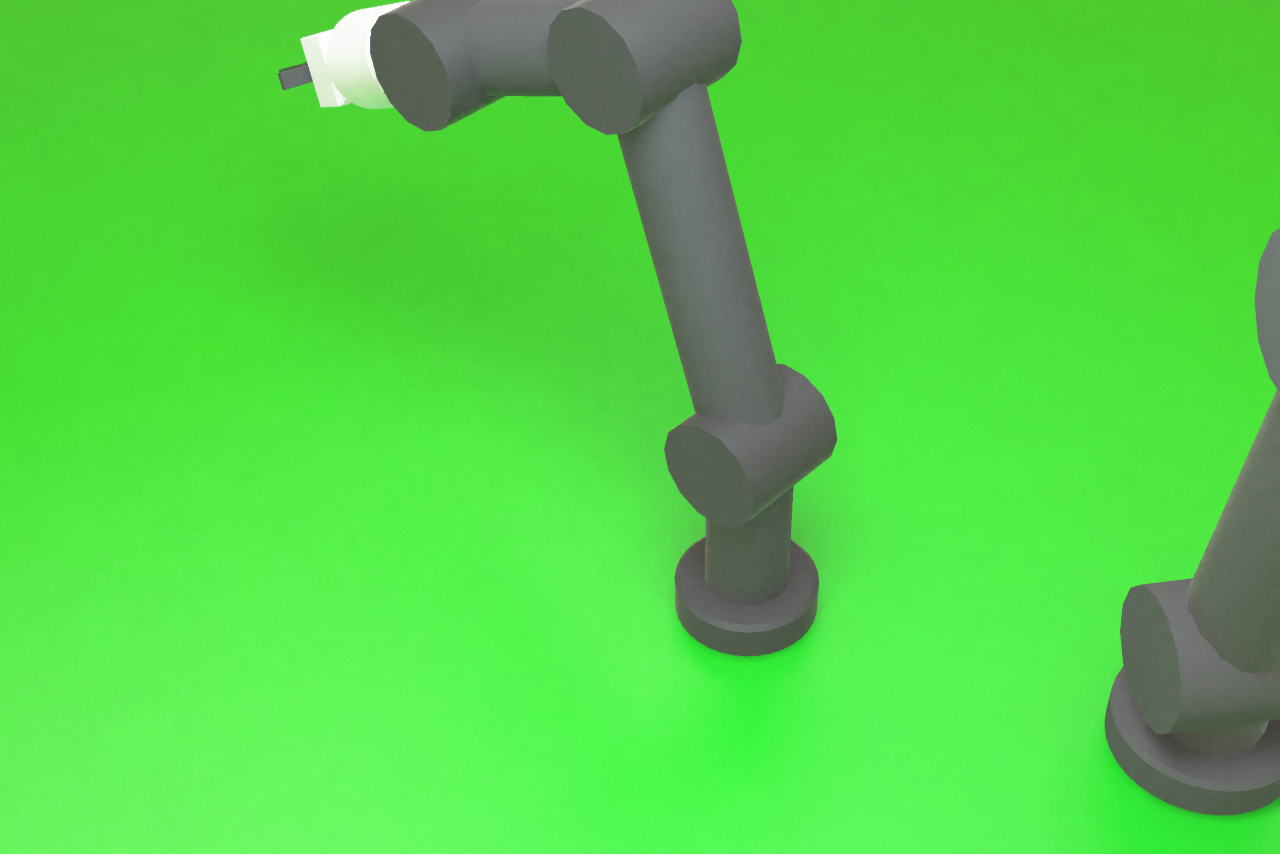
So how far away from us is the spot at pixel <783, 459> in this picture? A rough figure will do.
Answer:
Somewhere near 1196 mm.
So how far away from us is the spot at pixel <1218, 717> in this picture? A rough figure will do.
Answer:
Somewhere near 1136 mm.
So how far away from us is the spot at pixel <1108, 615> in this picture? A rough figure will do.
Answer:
Somewhere near 1330 mm.
